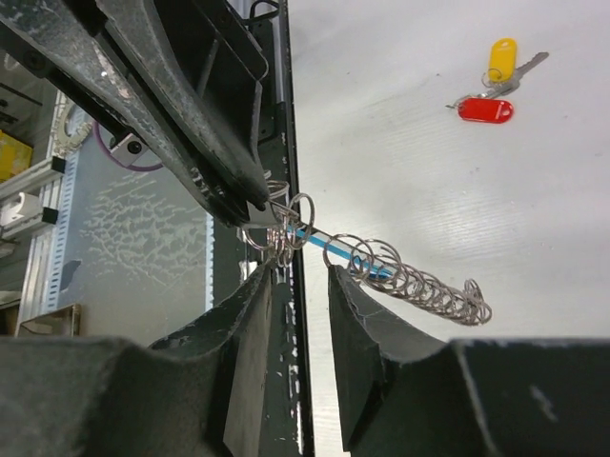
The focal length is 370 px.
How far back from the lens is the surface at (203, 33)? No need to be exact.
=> Approx. 14cm.
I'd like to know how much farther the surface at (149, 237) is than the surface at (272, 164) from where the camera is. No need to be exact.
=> Approx. 8cm.
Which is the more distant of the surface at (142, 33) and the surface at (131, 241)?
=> The surface at (131, 241).
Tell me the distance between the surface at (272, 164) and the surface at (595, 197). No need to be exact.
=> Approx. 33cm.
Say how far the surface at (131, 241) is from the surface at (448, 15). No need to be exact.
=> Approx. 52cm.
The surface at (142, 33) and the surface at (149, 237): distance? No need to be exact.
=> Approx. 49cm.
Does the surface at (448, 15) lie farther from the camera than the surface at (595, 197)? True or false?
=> True.
